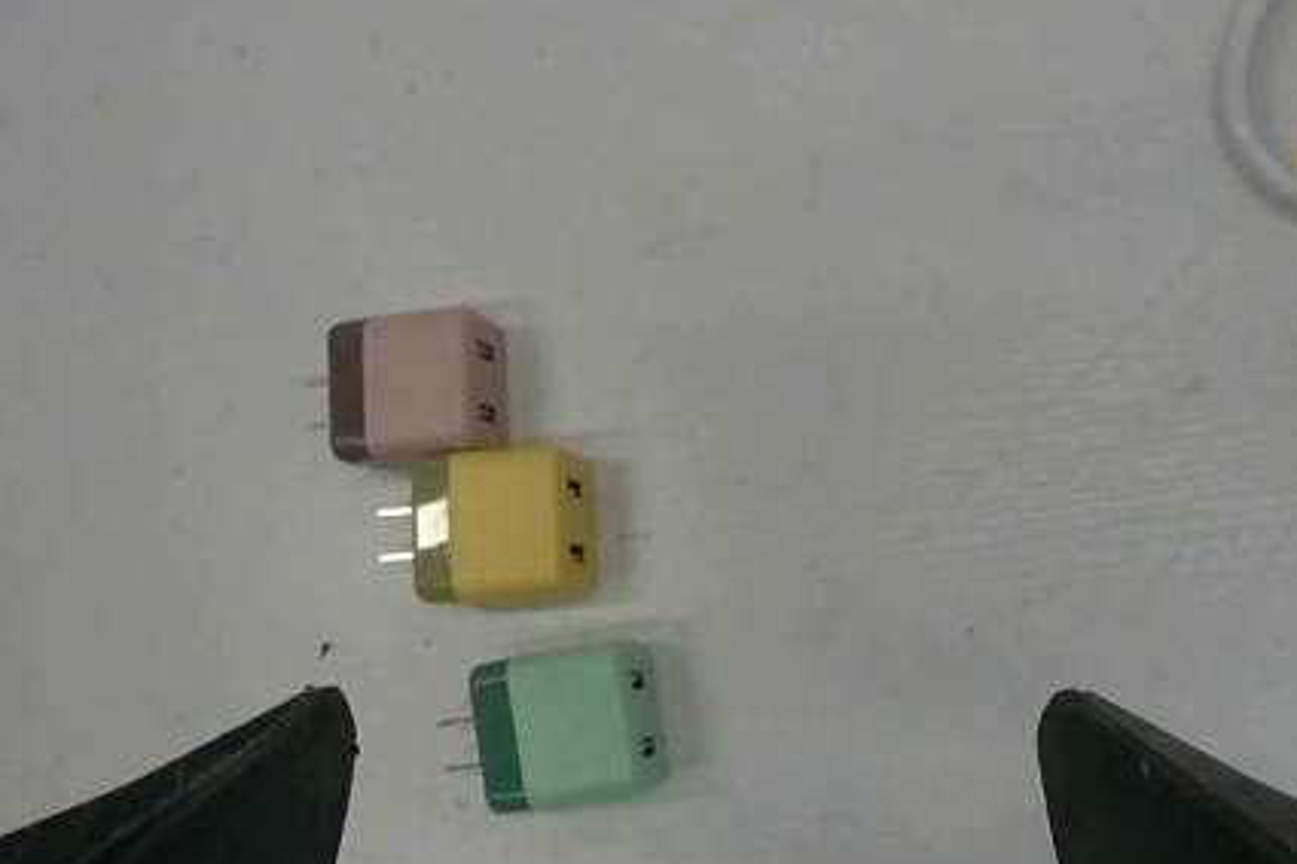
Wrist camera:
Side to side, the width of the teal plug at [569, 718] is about 49 mm.
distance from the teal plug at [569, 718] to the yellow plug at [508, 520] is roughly 55 mm
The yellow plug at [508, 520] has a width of 48 mm.
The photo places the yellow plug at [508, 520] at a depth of 321 mm.
